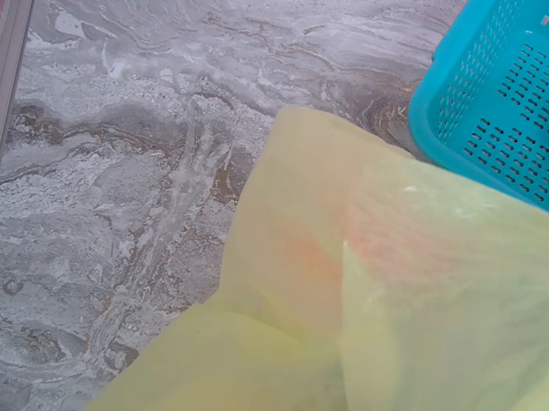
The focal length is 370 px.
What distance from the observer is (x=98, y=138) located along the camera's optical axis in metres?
0.390

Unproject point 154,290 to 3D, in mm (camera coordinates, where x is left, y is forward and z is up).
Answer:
(92, 339, -65)

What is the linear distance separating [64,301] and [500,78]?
430mm

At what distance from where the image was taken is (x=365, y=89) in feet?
1.177

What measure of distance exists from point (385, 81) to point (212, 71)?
16.8 centimetres

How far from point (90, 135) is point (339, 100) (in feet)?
0.741

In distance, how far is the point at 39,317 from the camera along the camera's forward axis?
351mm

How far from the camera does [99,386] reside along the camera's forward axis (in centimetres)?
32.6

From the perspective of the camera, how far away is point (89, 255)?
0.359m

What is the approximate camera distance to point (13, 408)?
0.334 metres

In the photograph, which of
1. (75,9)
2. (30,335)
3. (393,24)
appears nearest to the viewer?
(30,335)

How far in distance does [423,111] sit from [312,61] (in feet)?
0.570

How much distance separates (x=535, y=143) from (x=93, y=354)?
41.7 cm

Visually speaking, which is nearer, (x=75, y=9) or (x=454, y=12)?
(x=454, y=12)

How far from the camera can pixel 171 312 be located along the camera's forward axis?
0.332 metres

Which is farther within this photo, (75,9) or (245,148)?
(75,9)

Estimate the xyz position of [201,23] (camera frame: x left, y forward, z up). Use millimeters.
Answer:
(66, 410, 170)

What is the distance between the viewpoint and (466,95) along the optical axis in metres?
0.298

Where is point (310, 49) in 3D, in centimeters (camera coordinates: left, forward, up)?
(-3.9, 38.1, 14.6)

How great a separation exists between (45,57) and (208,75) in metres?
0.153

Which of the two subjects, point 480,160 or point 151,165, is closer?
point 480,160

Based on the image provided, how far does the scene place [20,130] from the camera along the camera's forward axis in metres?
0.405

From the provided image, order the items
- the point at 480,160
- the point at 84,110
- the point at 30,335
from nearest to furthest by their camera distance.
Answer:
the point at 480,160 < the point at 30,335 < the point at 84,110
